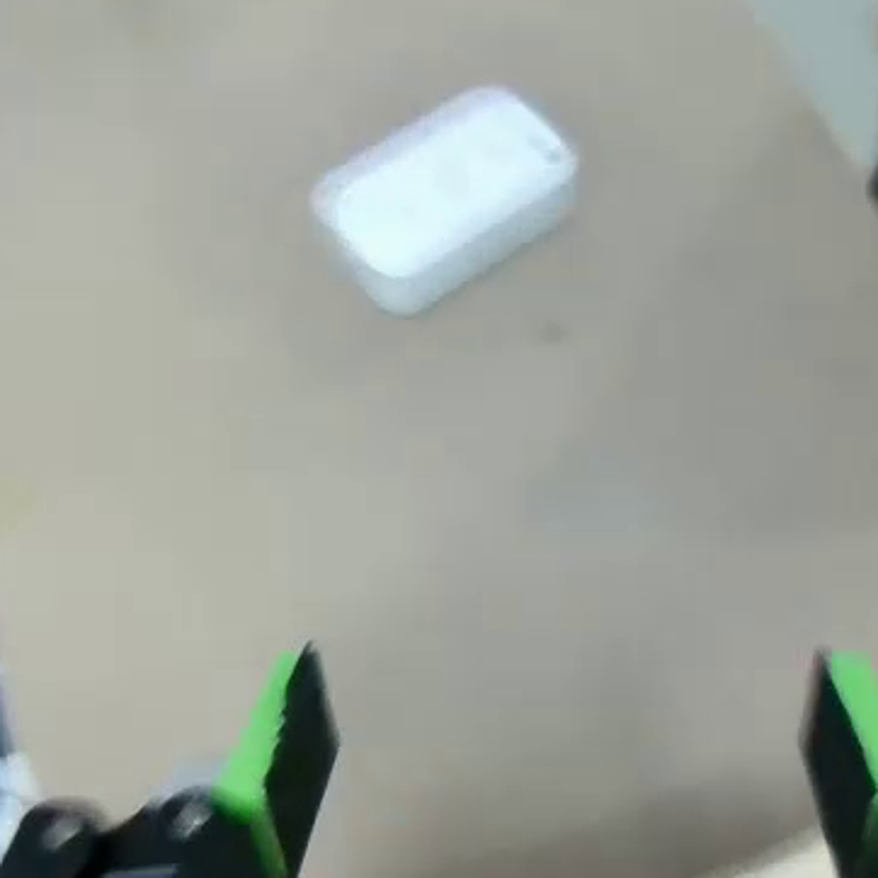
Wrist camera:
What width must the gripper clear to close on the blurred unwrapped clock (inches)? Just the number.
3.7
